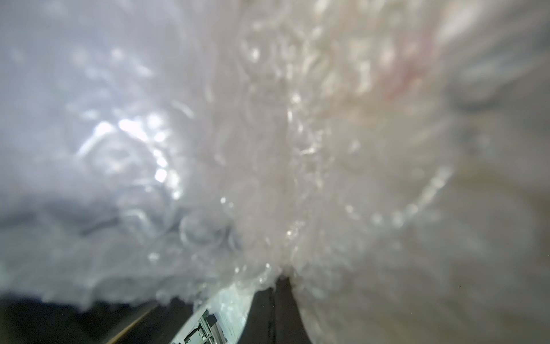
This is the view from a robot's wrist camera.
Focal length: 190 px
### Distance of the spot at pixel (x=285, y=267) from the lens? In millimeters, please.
It's about 84mm away.

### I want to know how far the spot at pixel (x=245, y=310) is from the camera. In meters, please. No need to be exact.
0.09m, roughly.

